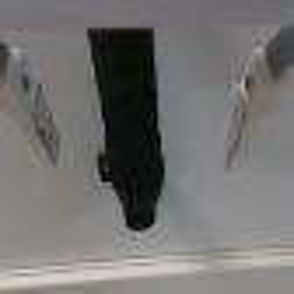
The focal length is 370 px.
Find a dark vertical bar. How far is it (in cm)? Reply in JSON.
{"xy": [131, 131], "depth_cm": 18.6}
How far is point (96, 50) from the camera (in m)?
0.167
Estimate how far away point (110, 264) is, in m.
0.334
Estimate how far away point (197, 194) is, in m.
0.313
